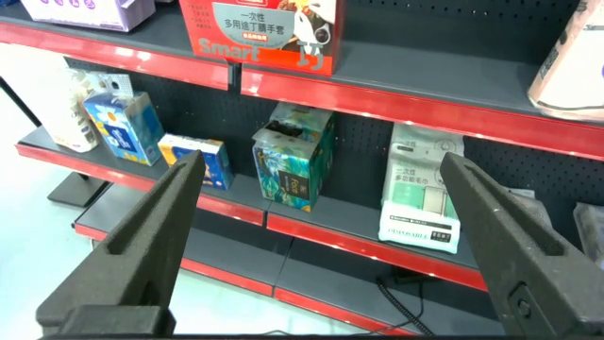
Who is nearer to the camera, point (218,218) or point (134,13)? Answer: point (134,13)
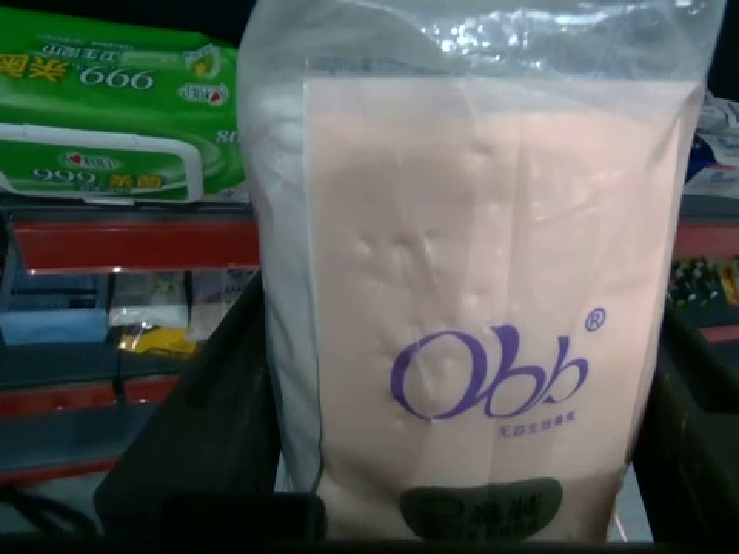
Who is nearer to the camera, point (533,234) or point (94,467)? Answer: point (533,234)
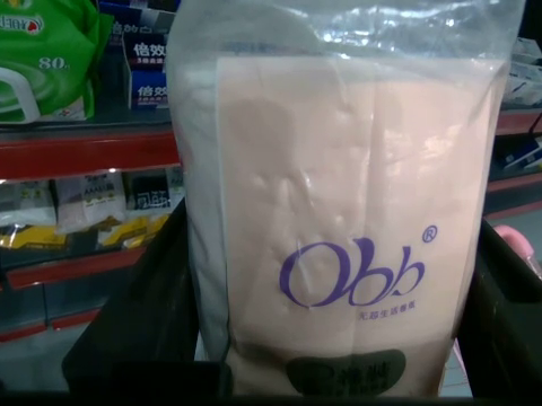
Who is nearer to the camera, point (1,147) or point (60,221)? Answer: point (1,147)
